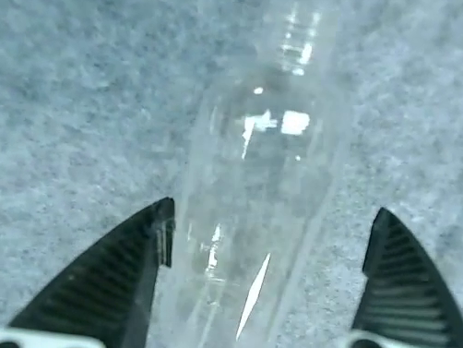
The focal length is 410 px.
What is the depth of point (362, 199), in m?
0.14
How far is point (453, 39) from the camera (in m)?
0.12
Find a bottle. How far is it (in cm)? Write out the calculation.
Position in the image: (269, 134)
Edge pixels: (187, 167), (327, 199)
Span in pixels = sqrt((327 - 187)^2 + (199 - 167)^2) = 144 px
Actual span: about 5.0 cm
Distance from the camera = focal length * actual span / span in pixels = 410 * 5.0 / 144 = 14.2 cm
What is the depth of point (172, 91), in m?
0.13
